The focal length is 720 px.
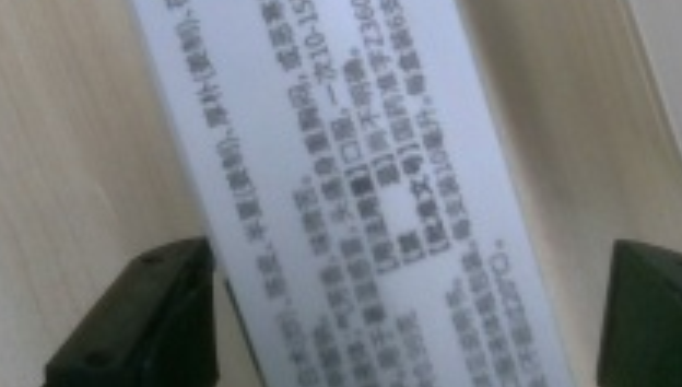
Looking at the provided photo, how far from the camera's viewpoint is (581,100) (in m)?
0.162

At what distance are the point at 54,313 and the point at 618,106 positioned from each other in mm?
134

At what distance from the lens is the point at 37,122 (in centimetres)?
15.3

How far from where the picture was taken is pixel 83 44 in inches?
6.05

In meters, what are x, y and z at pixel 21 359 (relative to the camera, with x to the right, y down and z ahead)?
(-0.070, 0.037, 0.155)

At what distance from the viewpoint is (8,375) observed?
0.507ft

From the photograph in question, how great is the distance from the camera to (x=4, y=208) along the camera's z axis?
0.153 metres

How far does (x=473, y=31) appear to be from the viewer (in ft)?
0.524

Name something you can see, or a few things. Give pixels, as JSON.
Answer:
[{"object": "box", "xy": [368, 273]}]

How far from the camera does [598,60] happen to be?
0.162 m

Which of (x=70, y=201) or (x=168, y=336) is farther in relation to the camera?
(x=70, y=201)

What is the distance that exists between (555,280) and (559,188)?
0.069 ft

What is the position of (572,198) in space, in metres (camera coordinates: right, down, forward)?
(0.053, 0.001, 0.163)

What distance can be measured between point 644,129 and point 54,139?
0.430ft

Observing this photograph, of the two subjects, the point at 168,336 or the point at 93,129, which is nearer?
the point at 168,336

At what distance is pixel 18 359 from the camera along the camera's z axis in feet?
0.507

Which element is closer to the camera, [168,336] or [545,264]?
[168,336]

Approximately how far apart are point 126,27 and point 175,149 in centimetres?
2.7
